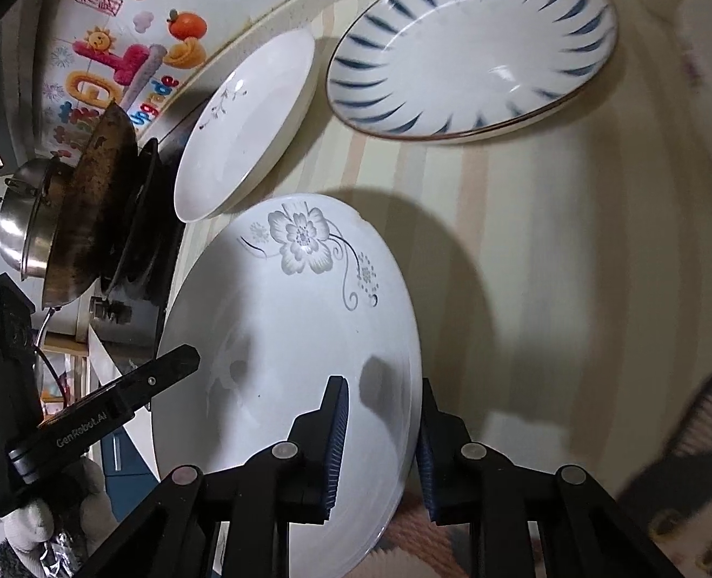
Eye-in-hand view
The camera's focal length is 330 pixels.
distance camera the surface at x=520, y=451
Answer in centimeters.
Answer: 11.1 cm
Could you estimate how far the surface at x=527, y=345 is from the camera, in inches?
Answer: 4.7 in
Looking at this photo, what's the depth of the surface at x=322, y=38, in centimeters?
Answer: 27.3 cm
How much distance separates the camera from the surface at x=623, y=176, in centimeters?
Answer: 10.3 cm
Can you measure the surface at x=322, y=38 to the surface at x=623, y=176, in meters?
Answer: 0.308 m
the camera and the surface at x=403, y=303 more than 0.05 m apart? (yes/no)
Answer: Yes
